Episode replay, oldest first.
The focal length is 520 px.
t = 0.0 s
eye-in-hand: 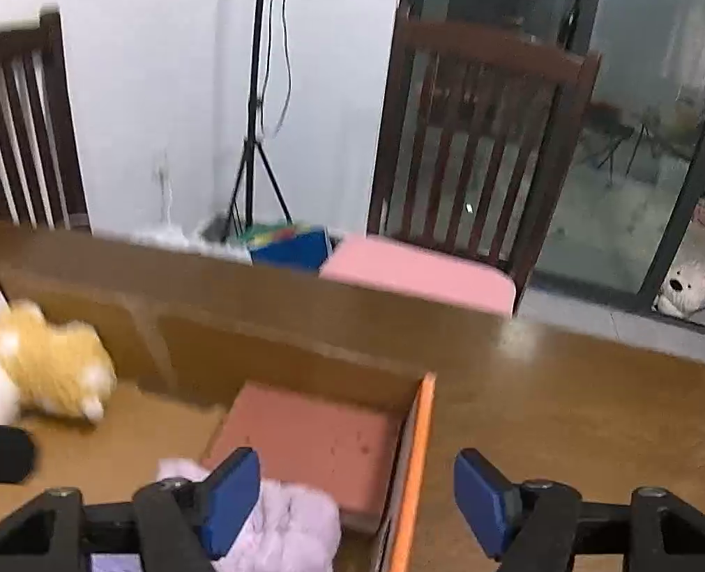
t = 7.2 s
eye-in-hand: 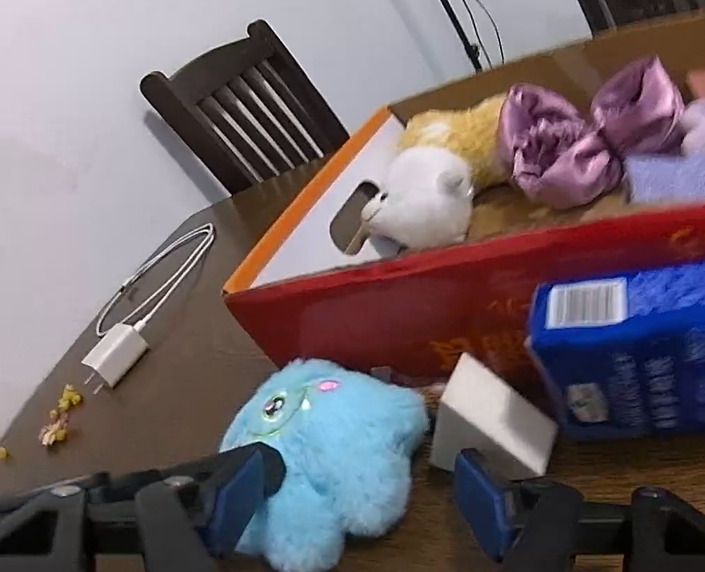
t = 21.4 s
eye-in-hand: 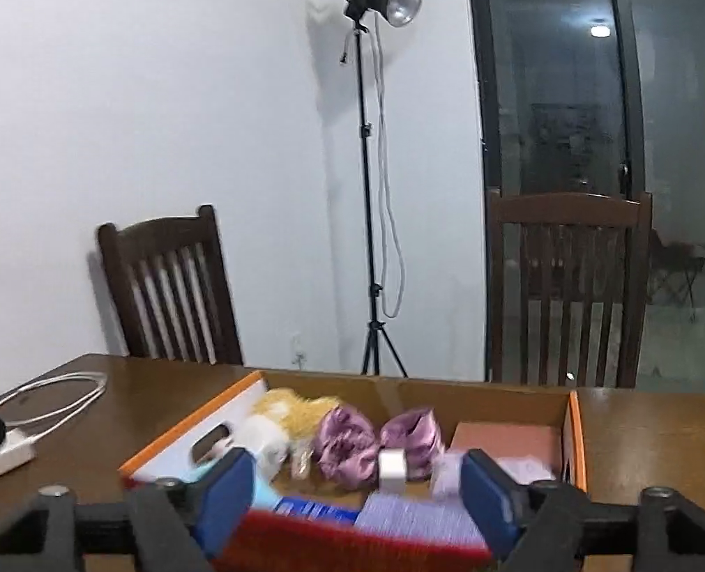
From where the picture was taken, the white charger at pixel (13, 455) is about 0.47 meters away.
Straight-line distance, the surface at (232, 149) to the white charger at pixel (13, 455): 1.09 meters.
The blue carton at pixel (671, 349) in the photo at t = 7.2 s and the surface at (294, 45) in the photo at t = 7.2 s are 1.23 meters apart.
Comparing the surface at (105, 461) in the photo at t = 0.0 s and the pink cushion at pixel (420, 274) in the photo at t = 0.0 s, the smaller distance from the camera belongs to the surface at (105, 461) in the photo at t = 0.0 s.
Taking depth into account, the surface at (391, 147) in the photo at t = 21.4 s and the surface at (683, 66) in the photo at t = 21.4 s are 1.22 meters apart.
